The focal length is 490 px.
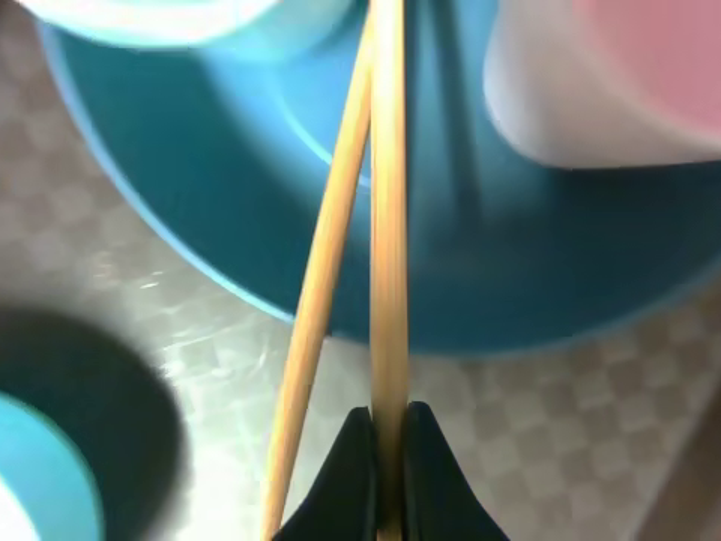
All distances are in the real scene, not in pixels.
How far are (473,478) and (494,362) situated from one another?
4.1cm

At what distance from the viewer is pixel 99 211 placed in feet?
0.54

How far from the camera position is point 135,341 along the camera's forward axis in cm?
16.6

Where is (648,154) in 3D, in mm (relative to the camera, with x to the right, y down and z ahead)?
(58, -23, 95)

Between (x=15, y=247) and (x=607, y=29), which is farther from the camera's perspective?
(x=15, y=247)

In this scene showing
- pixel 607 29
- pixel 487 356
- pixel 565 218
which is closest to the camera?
pixel 607 29

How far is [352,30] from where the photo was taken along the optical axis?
0.522 feet

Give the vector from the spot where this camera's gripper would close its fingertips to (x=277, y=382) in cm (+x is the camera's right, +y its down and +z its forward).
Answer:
(-3.1, 0.4, 7.2)

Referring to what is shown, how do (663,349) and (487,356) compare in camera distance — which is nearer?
(487,356)

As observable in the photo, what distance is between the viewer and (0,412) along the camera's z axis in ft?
0.49

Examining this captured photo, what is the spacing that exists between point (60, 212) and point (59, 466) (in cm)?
8.1

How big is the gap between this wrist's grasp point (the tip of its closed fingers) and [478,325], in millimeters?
46

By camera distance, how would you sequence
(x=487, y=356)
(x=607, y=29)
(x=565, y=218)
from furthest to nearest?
(x=565, y=218) > (x=487, y=356) > (x=607, y=29)

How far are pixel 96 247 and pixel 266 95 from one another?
76mm

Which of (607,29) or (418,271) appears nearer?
(607,29)

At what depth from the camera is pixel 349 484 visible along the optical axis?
6.4cm

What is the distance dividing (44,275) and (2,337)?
0.03 m

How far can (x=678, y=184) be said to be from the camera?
5.42 inches

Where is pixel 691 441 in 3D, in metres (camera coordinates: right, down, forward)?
(0.117, 0.060, 0.167)

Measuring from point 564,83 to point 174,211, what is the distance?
0.09 m

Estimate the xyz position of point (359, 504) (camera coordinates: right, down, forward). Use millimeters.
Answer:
(0, 29, 60)

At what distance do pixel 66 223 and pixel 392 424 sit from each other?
13.8cm

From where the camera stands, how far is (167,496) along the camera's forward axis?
0.17m

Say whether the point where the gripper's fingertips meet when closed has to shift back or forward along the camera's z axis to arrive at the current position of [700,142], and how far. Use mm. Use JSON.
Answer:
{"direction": "back", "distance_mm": 18}

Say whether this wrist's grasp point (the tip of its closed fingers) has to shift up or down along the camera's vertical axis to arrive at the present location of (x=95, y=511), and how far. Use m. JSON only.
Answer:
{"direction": "down", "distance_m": 0.044}

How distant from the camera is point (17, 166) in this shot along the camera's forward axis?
6.45 inches

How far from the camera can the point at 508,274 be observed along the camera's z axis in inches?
5.76
